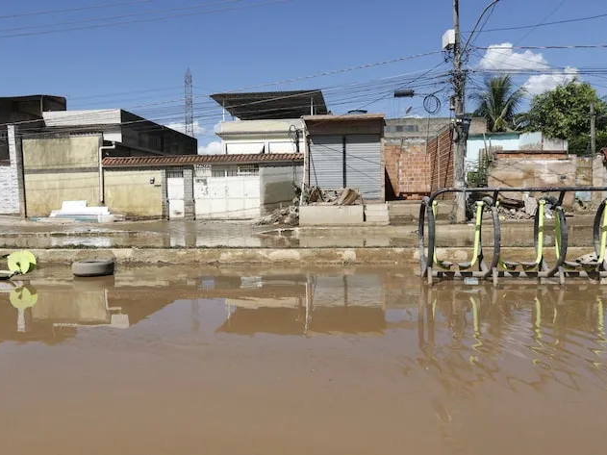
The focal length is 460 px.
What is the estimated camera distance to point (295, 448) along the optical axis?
127 inches

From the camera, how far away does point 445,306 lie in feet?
22.6

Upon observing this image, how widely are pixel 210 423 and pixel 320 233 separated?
13.3 metres

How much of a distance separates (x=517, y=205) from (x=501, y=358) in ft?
56.4

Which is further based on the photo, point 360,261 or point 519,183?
point 519,183

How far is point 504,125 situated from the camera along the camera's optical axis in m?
32.7

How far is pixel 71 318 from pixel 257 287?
10.2 feet

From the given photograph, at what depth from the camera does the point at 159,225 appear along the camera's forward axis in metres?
22.1

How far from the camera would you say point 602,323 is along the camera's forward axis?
599cm

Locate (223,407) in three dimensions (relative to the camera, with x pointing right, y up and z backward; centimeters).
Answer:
(-65, -147, -380)

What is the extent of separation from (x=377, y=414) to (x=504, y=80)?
3335 cm

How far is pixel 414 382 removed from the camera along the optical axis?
4240mm

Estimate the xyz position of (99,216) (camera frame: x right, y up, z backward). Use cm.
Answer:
(-1054, 55, -2395)

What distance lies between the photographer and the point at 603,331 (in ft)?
18.6

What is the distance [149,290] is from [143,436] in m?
5.22

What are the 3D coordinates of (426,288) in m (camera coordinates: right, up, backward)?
(2.12, -1.04, -8.02)

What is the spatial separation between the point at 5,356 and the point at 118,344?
1.18 meters

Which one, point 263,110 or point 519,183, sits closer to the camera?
point 519,183

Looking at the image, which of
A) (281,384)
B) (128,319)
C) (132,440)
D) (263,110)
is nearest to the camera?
(132,440)

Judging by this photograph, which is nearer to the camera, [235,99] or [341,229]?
[341,229]

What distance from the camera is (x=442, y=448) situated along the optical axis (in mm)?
3198

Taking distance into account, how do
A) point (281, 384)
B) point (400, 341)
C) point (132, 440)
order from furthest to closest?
point (400, 341) > point (281, 384) > point (132, 440)

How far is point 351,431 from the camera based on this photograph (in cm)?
342
